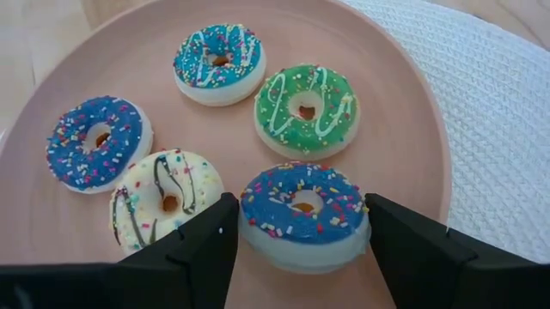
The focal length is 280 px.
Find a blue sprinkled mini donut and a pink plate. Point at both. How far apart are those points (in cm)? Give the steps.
Blue sprinkled mini donut: pixel (302, 215), depth ≈ 9.5 cm
Pink plate: pixel (404, 112), depth ≈ 12.3 cm
Difference in the image plane ≈ 6.3 cm
Depth difference = 12.3 - 9.5 = 2.8 cm
Total distance = √(difference in the image plane² + depth difference²) = √(6.3² + 2.8²) = 6.9 cm
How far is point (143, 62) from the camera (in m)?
0.159
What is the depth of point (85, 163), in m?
0.127
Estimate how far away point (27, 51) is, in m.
0.192
